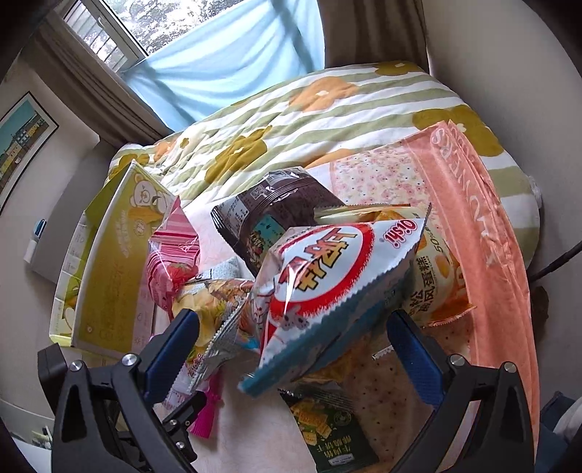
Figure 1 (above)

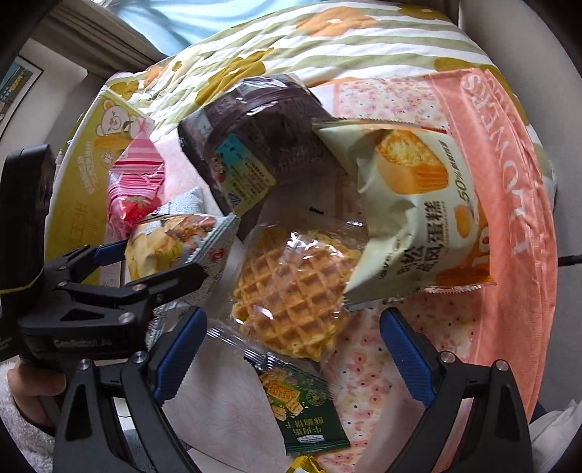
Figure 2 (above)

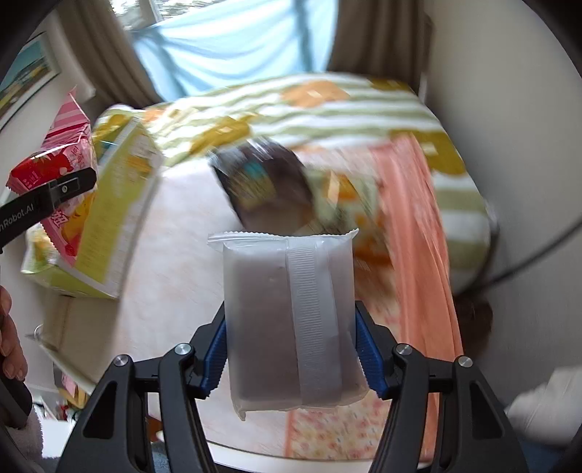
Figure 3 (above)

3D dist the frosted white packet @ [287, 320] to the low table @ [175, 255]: 0.237 m
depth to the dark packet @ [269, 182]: 0.227 m
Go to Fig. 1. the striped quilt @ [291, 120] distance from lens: 0.679 m
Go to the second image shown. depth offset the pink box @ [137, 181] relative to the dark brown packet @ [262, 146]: 0.041 m
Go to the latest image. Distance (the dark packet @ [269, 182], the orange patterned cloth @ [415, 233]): 0.166 m
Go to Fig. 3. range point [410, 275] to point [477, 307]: 0.603 m
